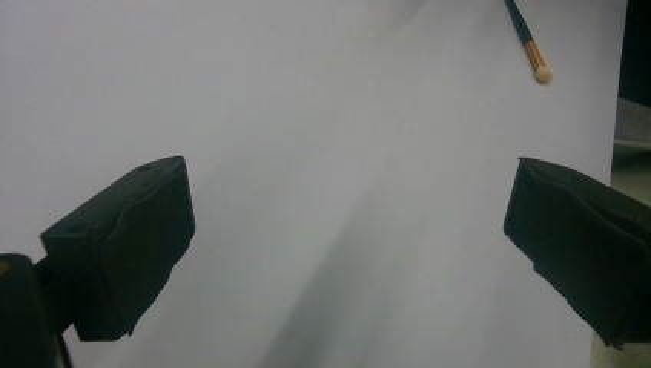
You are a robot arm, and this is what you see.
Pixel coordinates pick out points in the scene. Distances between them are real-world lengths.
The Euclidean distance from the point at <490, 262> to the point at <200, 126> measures nineteen centimetres.
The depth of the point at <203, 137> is twenty centimetres.
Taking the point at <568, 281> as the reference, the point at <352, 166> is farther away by thirteen centimetres.
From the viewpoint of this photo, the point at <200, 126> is twenty centimetres away.
